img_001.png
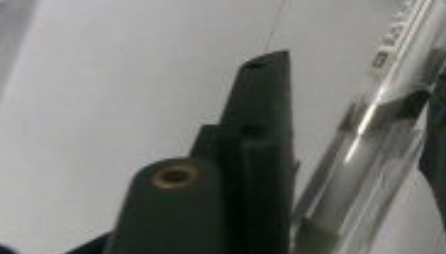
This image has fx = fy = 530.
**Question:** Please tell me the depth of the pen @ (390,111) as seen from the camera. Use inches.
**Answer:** The pen @ (390,111) sits about 3.4 in away.

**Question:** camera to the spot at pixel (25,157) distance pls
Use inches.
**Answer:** About 8.8 in.

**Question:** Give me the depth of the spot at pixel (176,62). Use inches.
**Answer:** The camera is 8.0 in from the spot at pixel (176,62).

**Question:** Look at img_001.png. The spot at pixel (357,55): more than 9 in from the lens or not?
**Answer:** No.

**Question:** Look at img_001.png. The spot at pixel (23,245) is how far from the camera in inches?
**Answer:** Maybe 8.3 in.

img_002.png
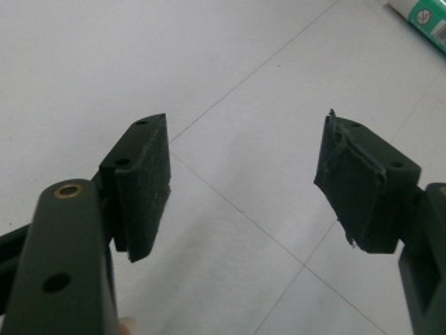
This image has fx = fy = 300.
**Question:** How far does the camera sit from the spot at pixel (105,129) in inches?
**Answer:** I'd say 6.6 in.

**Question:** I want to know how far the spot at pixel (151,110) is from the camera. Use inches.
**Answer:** Close to 6.9 in.

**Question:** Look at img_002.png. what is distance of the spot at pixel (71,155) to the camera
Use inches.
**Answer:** Its depth is about 6.3 in.

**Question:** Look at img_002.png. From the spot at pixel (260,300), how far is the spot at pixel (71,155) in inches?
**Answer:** Around 4.7 in.

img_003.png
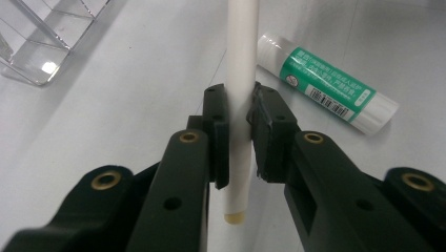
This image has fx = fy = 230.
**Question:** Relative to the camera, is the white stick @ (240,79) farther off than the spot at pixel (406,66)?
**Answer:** No.

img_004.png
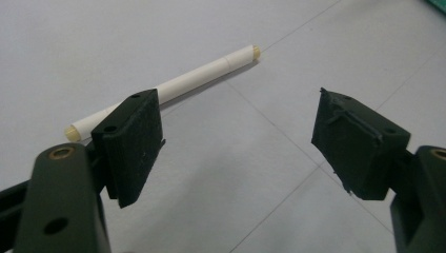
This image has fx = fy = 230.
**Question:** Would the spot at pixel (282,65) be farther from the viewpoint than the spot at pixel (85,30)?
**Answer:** No.

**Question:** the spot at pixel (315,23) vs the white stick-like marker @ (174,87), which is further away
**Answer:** The spot at pixel (315,23) sits farther back.

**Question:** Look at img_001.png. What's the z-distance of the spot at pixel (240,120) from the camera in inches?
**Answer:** Approximately 3.1 in.

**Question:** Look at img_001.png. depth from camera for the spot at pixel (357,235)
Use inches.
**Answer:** Maybe 3.4 in.

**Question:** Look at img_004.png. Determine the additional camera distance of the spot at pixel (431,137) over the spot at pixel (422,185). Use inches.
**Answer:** Estimated 3.3 in.

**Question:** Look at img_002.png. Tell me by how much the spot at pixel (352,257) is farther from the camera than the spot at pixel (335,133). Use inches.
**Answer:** I'd say 1.7 in.

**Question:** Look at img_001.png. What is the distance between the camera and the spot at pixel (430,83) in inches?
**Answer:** About 3.4 in from the camera.

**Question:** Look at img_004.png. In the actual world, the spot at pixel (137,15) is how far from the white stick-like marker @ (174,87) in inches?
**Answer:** Somewhere around 4.2 in.

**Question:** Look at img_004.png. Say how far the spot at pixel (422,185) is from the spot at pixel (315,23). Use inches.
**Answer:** Looks like 7.1 in.

